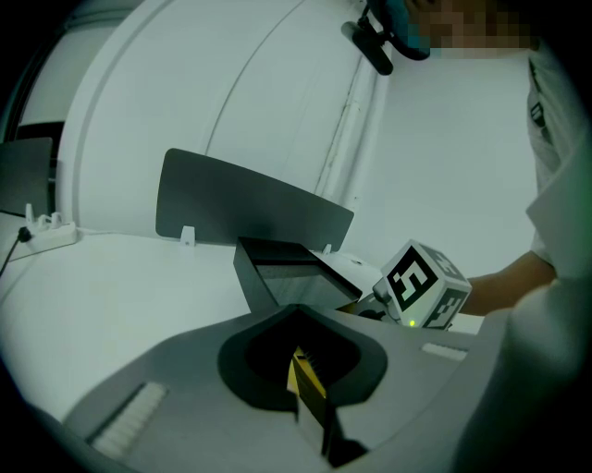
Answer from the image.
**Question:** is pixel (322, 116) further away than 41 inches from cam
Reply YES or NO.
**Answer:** NO

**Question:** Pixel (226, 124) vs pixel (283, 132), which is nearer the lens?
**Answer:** Pixel (226, 124)

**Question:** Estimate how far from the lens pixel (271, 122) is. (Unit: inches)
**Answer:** 17.7 inches

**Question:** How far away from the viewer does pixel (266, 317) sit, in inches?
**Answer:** 3.2 inches

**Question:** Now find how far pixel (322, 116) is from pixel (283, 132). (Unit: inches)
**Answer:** 9.5 inches

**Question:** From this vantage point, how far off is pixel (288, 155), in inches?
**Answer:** 21.3 inches

